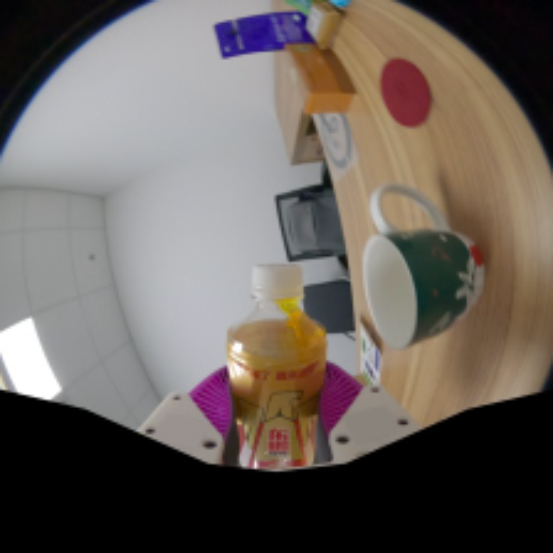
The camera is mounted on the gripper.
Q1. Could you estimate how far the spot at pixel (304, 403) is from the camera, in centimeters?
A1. 9.5

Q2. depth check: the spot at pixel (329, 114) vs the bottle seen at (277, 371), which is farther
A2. spot at pixel (329, 114)

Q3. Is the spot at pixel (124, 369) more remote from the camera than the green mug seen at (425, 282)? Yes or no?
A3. yes

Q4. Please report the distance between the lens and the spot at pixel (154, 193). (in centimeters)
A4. 150.2

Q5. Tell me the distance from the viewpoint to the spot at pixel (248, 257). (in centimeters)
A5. 157.8

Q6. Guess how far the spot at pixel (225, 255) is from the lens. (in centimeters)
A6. 157.5

